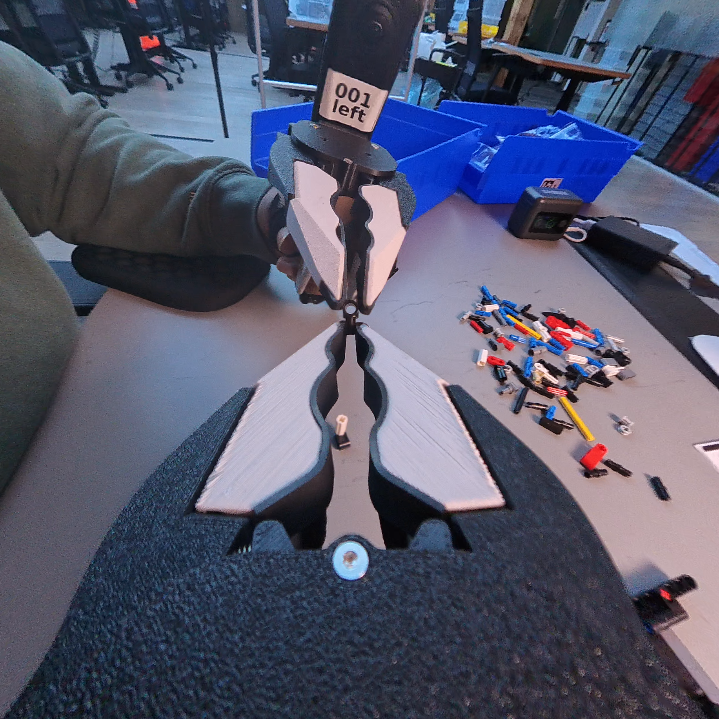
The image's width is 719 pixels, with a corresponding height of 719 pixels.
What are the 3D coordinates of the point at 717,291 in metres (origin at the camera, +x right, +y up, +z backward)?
(0.479, 0.091, -0.432)

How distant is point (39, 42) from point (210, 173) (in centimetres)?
373.9

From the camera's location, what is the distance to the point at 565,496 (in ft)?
0.22

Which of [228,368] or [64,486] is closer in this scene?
[64,486]

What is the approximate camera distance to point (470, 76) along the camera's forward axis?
273.6 cm

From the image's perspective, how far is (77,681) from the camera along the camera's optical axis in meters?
0.04

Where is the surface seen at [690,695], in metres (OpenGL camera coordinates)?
(0.154, -0.156, -0.150)

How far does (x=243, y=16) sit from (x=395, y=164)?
682.7 centimetres

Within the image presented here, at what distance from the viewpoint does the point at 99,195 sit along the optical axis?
0.28 meters

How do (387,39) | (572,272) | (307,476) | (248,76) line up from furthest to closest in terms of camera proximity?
(248,76) > (572,272) > (387,39) > (307,476)

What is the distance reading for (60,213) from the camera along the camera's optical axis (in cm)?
28.7

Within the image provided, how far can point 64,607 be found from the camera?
0.15m

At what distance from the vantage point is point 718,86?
338.6 cm

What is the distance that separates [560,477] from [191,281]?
13.46 inches

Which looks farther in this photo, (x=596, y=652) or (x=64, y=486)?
(x=64, y=486)

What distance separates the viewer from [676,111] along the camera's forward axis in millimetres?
3748

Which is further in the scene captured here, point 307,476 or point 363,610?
point 307,476

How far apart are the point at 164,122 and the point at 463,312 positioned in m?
3.64

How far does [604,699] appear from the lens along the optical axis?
4.0cm

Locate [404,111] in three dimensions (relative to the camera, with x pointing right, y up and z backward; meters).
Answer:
(0.075, 0.421, -0.537)

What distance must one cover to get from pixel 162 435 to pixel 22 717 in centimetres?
19.3

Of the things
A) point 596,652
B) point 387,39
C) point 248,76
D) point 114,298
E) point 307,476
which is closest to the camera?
point 596,652

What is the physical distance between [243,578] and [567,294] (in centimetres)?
44.7
